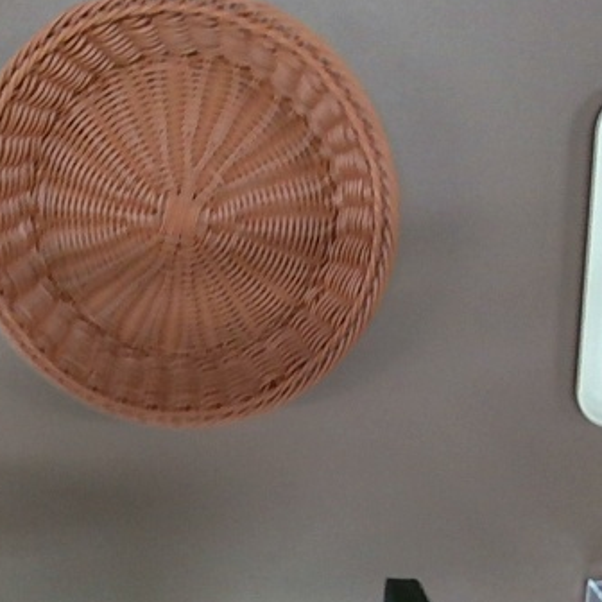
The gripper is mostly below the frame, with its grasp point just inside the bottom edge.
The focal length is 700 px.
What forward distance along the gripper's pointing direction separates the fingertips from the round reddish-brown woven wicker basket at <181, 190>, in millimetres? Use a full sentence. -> The remaining forward travel before the fingers are even with the round reddish-brown woven wicker basket at <181, 190> is 359 mm.
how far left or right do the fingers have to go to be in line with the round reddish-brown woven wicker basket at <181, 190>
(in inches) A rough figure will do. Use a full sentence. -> Seen from the wrist camera, the round reddish-brown woven wicker basket at <181, 190> is offset from the fingertips by 1 in left.
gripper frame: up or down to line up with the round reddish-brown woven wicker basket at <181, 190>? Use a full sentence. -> In the gripper's own frame, pointing straight at the round reddish-brown woven wicker basket at <181, 190> requires the gripper to move up.
